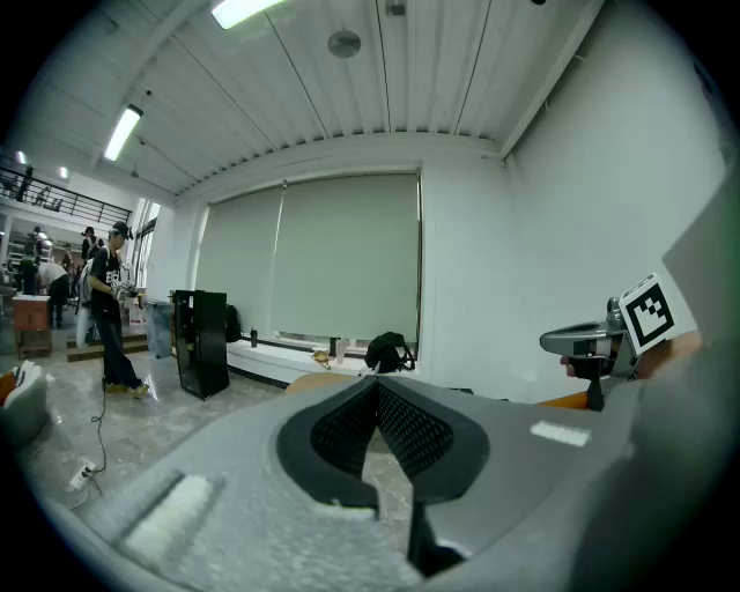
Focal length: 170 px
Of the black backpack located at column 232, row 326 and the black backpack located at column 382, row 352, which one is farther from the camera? the black backpack located at column 232, row 326
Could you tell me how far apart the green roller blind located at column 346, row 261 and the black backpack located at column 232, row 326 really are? 1758 mm
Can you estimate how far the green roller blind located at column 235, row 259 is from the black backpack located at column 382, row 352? 2332 mm
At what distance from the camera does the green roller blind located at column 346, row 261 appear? 1871 mm
